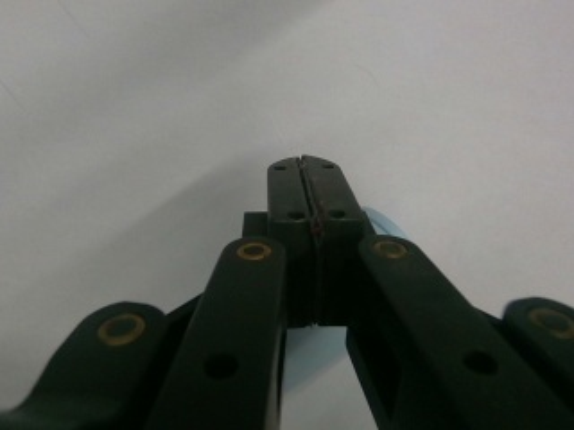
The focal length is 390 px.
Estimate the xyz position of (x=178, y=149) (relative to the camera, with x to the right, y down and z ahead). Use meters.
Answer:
(-0.034, -0.021, 0.122)

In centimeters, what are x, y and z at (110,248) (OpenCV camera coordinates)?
(-5.4, 1.0, 11.8)

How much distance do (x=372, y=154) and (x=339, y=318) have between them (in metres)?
0.066

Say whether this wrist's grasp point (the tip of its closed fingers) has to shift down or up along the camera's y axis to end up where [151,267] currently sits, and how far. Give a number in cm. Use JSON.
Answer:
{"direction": "down", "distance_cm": 2.1}

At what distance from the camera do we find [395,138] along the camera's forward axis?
0.133 m

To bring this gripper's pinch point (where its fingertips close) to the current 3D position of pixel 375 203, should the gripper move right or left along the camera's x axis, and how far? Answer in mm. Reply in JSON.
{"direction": "right", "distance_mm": 27}

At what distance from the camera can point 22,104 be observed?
0.116 meters

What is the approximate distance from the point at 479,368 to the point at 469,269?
3.72 inches

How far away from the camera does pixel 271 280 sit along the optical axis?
0.062 metres

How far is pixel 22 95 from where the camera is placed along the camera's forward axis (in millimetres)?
116

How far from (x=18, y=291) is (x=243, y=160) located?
78mm

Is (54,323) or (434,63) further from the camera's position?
(434,63)

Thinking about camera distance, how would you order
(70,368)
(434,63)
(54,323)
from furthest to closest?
(434,63) → (54,323) → (70,368)

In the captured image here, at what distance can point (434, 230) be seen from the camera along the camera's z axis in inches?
5.25

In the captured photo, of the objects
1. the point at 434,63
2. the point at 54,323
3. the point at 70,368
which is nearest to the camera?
the point at 70,368

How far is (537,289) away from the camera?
0.138 meters

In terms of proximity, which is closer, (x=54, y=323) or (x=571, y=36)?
(x=54, y=323)

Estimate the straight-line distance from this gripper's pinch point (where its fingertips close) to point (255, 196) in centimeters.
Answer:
2.2

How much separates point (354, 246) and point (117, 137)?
0.277 ft

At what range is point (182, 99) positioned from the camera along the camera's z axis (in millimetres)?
123

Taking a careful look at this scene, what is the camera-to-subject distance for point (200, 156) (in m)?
0.123

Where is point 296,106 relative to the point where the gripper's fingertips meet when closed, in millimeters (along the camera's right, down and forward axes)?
(0, -31, 21)

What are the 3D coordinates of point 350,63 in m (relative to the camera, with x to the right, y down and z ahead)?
(0.021, -0.051, 0.132)

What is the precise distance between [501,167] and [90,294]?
0.143m

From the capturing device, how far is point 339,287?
78 millimetres

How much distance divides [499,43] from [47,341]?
7.08 inches
